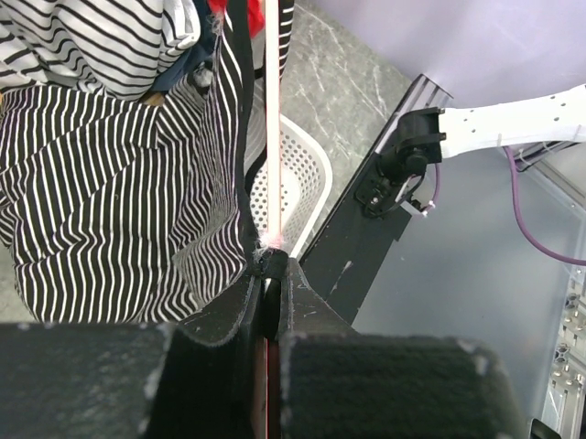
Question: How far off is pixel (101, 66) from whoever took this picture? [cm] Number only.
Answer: 38.2

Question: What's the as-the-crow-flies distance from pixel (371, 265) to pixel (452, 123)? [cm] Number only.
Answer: 25.5

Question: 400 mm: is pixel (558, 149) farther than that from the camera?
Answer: Yes

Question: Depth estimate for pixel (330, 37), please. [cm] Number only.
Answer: 75.8

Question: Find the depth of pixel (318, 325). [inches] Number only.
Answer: 3.1

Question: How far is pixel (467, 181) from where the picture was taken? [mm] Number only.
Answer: 749

